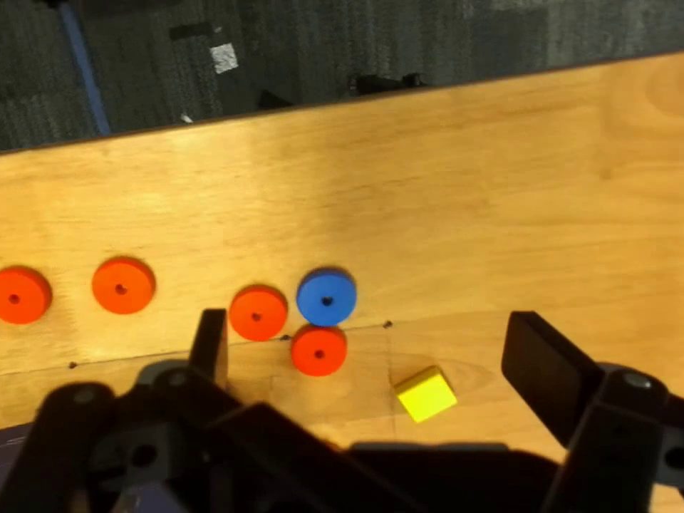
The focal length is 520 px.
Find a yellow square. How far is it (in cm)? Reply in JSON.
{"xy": [425, 394], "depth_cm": 35.8}
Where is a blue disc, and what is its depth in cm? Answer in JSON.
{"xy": [327, 293], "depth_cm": 32.7}
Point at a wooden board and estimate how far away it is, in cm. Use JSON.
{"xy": [520, 193], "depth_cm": 31.2}
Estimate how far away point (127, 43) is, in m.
1.120
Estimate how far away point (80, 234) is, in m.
0.321
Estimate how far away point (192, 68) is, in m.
1.144
